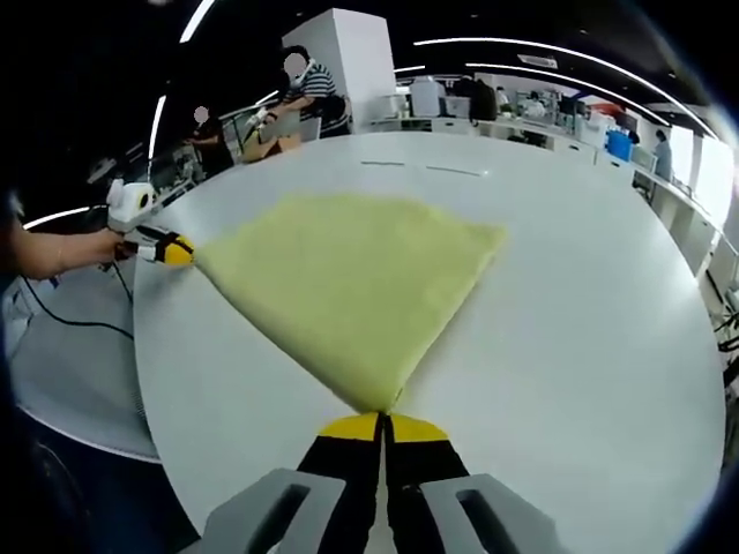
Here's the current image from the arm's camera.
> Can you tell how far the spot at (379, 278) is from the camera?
187 millimeters.
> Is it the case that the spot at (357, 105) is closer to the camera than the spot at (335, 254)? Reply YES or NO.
NO
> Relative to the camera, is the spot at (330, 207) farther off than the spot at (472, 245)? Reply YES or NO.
YES
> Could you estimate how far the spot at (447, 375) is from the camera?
128 millimeters.
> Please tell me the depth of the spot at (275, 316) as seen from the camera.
The spot at (275, 316) sits about 181 millimeters away.
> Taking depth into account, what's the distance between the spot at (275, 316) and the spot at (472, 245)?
I get 177 millimeters.
